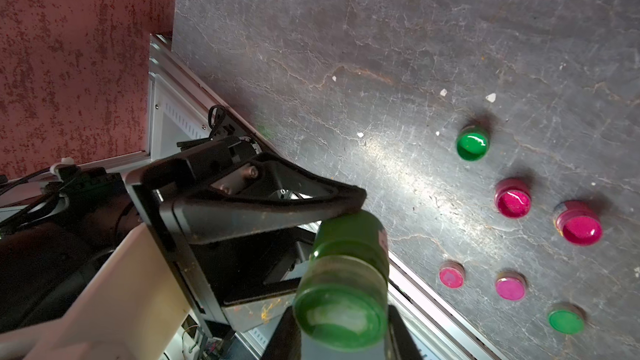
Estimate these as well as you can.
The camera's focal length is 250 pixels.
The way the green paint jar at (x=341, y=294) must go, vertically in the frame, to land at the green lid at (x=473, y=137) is up.
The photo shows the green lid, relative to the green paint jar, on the right.
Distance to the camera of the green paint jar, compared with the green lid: closer.
